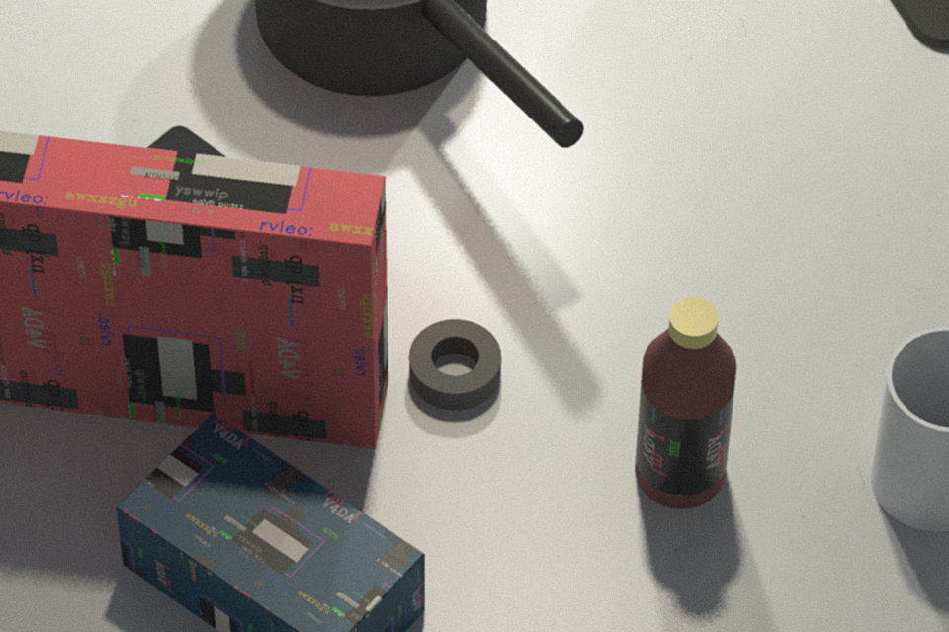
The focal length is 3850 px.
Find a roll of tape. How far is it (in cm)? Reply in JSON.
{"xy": [455, 386], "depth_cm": 251.6}
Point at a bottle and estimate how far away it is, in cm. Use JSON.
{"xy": [685, 408], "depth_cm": 239.3}
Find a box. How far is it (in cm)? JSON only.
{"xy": [264, 543], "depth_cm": 238.3}
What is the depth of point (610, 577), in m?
2.45
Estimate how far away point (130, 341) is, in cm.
245.0
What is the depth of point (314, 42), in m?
2.65
